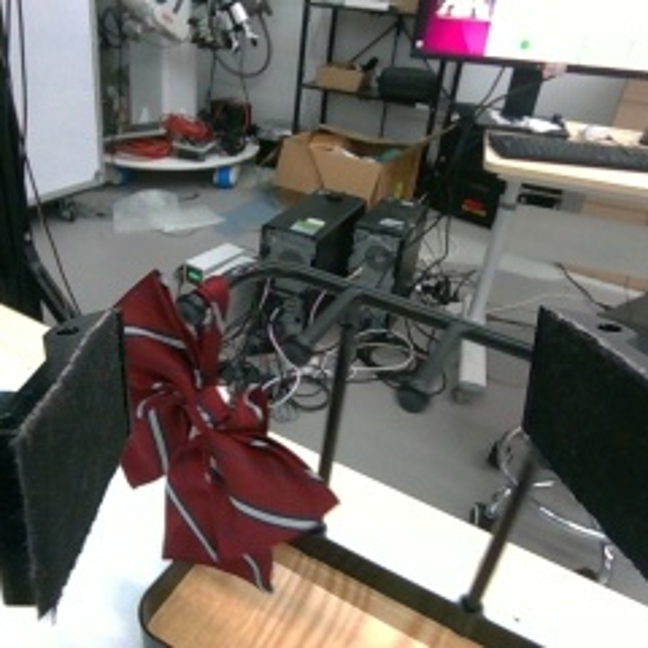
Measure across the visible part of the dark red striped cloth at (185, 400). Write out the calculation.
True size ≈ 14.0 cm
Opposite edges: (130, 292), (272, 569)
Size in the image = √((272 - 130)² + (569 - 292)²) = 311 px
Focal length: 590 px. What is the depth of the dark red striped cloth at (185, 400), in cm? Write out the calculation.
Distance = focal length · true size / size in the image = 590 · 14.0 / 311 = 26.6 cm
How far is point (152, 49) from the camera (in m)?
2.903
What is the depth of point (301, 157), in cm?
266.1
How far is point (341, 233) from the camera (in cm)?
168.1
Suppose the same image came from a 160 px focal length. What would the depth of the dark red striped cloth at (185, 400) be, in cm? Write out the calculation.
Distance = focal length · true size / size in the image = 160 · 14.0 / 311 = 7.2 cm
